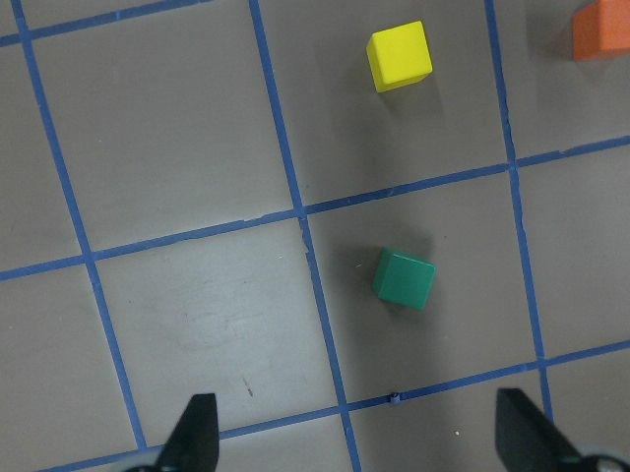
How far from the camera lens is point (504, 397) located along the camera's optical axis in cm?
13.8

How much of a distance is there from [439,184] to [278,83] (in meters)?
0.209

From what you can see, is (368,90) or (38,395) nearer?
(368,90)

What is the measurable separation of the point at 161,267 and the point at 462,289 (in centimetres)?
34.4

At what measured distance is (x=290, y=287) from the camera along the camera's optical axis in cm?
52.0

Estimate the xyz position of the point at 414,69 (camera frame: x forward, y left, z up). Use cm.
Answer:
(44.5, -9.3, 16.3)

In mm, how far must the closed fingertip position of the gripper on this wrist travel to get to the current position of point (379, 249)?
364

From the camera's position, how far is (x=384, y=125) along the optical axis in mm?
499

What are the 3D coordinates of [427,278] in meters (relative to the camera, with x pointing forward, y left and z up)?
(0.474, -0.113, -0.045)

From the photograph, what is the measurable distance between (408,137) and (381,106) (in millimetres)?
44

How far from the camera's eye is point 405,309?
528 mm

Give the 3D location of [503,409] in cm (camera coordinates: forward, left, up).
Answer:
(13.8, -5.6, -5.3)

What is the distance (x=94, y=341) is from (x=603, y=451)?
630mm

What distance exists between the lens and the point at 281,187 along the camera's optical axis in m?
0.504

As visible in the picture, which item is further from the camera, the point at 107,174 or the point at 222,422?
the point at 222,422

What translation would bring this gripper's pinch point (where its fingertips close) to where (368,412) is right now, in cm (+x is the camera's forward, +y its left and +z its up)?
(38.4, -4.7, -15.4)

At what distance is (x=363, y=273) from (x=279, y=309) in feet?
0.345

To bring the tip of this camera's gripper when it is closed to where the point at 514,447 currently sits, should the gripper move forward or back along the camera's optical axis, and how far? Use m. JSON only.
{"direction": "back", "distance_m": 0.029}

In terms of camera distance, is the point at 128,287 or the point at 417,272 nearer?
the point at 417,272

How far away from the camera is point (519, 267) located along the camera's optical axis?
526mm

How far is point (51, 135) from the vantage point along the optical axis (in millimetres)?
487

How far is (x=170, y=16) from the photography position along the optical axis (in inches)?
18.72

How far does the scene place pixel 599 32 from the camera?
1.474ft

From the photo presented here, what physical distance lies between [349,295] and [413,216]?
116 mm

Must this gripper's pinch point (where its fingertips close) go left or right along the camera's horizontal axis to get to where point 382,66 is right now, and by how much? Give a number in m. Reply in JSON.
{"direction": "right", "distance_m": 0.050}
